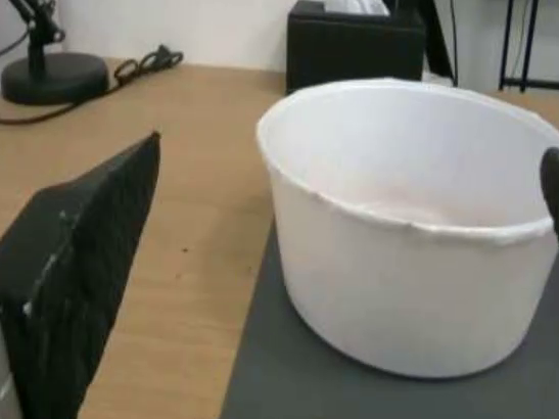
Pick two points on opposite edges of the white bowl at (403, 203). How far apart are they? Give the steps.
Actual size ~ 21.8 cm
Opposite edges: (371, 365), (428, 85)
Apparent size = sqrt((428 - 371)**2 + (365 - 85)**2) = 286 px
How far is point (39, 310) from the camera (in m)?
0.075
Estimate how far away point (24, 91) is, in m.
0.658
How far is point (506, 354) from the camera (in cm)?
31.7
